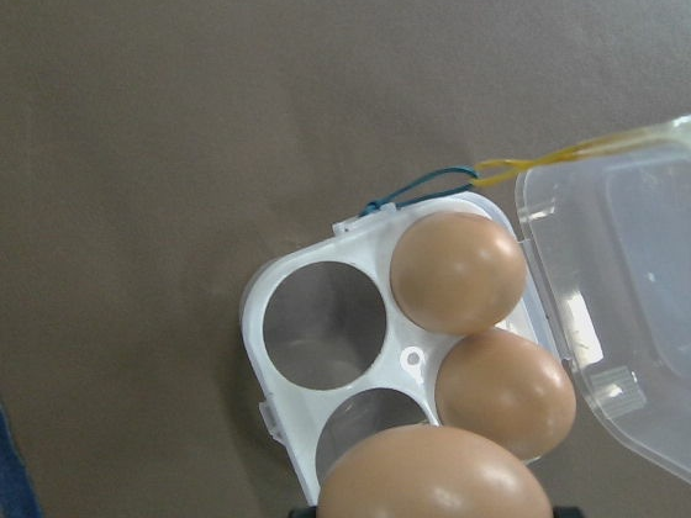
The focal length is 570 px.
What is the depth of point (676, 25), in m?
0.294
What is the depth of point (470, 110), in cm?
24.8
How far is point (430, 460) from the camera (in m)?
0.129
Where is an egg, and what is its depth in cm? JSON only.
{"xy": [412, 471], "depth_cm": 12.7}
